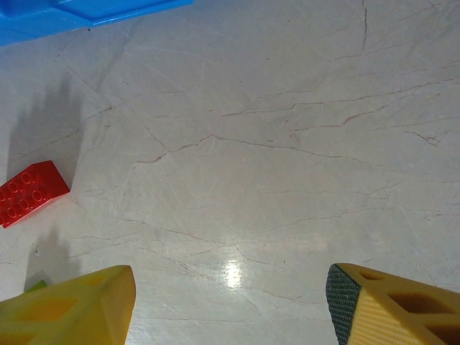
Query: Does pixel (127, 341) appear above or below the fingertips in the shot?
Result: Below.
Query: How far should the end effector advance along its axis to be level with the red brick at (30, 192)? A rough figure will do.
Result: 13 centimeters.
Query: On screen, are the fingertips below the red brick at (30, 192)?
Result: Yes.
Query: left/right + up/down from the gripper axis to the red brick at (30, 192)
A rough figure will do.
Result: Left by 16 centimeters; down by 4 centimeters.
